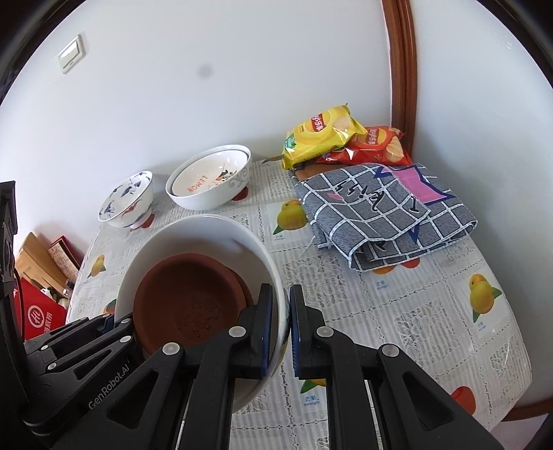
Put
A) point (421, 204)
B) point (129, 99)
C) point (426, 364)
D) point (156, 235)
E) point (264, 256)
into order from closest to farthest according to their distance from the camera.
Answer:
point (264, 256)
point (156, 235)
point (426, 364)
point (421, 204)
point (129, 99)

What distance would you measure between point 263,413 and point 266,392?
28mm

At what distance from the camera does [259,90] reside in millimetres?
414

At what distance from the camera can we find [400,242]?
0.885 feet

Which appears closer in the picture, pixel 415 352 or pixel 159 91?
pixel 415 352

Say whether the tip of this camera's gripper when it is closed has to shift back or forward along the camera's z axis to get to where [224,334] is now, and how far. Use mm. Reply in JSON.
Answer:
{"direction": "back", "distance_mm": 54}

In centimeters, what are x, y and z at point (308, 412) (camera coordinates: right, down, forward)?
(3.0, 19.1, 17.2)

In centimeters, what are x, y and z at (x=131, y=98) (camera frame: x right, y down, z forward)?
(-36.2, -33.4, 33.8)

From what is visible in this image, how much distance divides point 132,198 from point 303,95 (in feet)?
1.73

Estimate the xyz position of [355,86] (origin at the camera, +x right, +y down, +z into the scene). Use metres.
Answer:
(0.194, -0.388, 0.431)

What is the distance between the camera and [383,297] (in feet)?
0.80

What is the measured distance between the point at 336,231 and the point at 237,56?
43.4 cm

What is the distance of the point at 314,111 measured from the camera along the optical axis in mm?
474

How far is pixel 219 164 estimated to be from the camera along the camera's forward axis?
48.3 centimetres

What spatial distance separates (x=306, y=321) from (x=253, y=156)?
52.0 cm

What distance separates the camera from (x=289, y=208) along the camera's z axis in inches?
14.55

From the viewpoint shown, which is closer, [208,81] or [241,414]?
[241,414]

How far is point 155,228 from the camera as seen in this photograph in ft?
1.39

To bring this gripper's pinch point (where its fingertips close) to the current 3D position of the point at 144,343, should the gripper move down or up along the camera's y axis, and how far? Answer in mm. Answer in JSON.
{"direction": "down", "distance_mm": 24}

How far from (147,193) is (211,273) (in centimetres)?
40.5

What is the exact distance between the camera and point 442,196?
0.28 meters

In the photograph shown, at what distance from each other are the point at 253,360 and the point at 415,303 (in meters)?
0.25

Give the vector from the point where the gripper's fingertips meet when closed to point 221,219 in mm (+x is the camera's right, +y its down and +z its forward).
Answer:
(-38, -46, -3)

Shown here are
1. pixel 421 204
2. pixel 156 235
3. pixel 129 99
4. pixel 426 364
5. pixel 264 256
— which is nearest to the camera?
pixel 264 256

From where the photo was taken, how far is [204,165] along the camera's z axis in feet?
1.57

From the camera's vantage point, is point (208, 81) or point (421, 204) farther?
point (208, 81)

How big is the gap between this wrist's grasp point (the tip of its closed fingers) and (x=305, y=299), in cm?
14.6
